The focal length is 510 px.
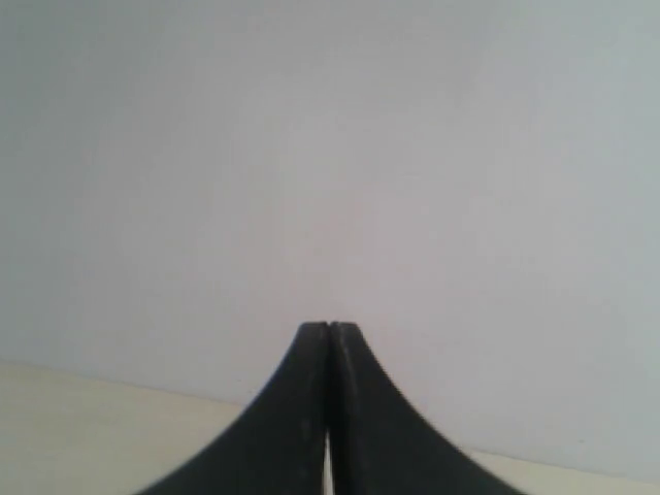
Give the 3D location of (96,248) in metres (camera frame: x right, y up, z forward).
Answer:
(-0.296, -0.030, 0.655)

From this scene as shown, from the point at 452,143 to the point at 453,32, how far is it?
0.136m

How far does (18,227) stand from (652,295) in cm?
84.2

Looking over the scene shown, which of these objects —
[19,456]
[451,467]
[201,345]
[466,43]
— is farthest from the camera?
[201,345]

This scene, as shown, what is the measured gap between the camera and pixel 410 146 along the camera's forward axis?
2.154ft

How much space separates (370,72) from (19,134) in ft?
1.442

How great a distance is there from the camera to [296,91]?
637 mm

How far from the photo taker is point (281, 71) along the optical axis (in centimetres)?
63.2

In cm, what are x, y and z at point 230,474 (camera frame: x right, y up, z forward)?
(-1.2, -3.0, 6.1)

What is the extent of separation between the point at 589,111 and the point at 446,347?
361mm

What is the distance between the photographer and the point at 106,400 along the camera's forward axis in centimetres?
64.2

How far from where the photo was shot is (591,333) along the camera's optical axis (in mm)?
709

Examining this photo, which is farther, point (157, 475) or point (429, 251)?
point (429, 251)

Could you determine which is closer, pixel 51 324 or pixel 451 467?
pixel 451 467

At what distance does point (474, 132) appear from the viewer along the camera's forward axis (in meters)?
0.657

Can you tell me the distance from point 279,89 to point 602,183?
43.9 cm

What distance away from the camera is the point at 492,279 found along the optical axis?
2.263ft

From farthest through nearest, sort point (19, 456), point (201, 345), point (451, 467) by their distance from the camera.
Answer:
point (201, 345) → point (19, 456) → point (451, 467)

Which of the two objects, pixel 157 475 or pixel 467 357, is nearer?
pixel 157 475

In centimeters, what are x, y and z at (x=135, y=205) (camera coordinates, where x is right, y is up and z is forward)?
(-24.4, 2.4, 64.9)

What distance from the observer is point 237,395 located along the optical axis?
0.695 m

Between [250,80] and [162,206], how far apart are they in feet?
0.638

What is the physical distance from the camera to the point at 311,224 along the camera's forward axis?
0.666 metres
